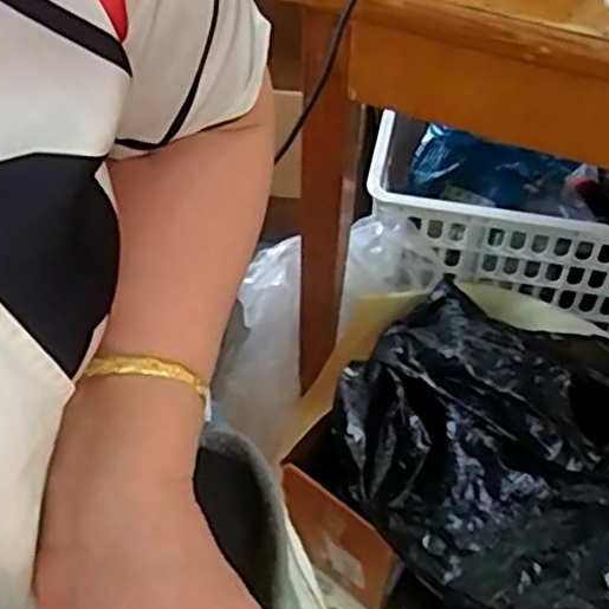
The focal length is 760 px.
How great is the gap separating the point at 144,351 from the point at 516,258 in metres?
0.66

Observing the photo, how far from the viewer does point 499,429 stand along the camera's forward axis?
28.35 inches

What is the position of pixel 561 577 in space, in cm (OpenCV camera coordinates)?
(20.4, 21.1, 62.8)

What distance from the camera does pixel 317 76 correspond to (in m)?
0.65

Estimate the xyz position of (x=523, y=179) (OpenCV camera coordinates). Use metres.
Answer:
(0.266, -0.152, 0.894)

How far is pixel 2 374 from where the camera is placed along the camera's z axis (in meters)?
0.23

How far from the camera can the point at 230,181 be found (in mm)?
369

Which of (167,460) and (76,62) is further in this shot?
(167,460)

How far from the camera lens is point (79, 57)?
0.21 meters

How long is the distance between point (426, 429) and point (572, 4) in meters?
0.42

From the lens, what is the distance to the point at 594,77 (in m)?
0.53

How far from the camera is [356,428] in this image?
2.394 ft

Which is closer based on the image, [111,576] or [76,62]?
[76,62]

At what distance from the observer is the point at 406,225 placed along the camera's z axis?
88.0 centimetres

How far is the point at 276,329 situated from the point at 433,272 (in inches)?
8.19

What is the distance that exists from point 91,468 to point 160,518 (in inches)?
1.26

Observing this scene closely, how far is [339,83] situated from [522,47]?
0.17 m

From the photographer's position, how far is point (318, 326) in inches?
36.30

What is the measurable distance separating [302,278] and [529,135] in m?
0.33

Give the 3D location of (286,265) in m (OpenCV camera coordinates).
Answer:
(-0.018, -0.046, 0.844)
